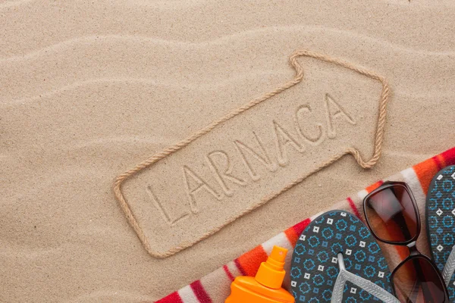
Q1. 12 mm of clearance, enough for the orange bottle cap @ (273, 269)?
A1. no

Q2. Quick one: depth of the orange bottle cap @ (273, 269)? A rough figure will do.
A2. roughly 557 mm

Q3. Tell me the width of the sunglasses lens @ (392, 214) in the real world. A rough figure will do.
A3. roughly 55 mm

Q4. Compare the real-world size of the orange bottle cap @ (273, 269) and the sunglasses frame @ (404, 243). Which is larger?
A4. the sunglasses frame

Q5. Give me a length estimate for the arrow shape @ (252, 154). A rough figure will do.
A5. roughly 298 mm

